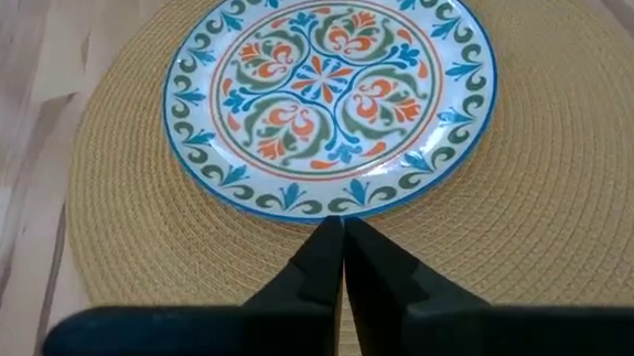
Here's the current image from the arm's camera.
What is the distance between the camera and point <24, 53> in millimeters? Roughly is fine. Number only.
306
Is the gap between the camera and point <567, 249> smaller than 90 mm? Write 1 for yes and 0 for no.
0
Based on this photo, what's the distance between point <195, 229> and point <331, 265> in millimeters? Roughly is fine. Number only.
156
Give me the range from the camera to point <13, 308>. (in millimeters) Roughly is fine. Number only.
204
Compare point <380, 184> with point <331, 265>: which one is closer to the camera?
point <331, 265>
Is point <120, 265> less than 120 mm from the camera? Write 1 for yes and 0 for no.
0
